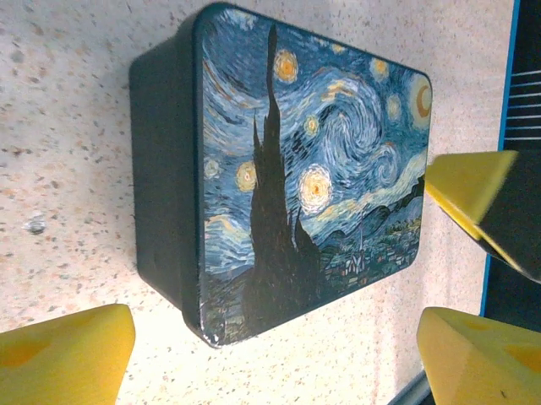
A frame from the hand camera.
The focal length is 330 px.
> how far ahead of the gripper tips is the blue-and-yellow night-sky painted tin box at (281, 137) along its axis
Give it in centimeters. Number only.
6.4
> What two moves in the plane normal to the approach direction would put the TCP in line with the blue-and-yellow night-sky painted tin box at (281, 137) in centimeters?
right: 0.2, then up: 3.5
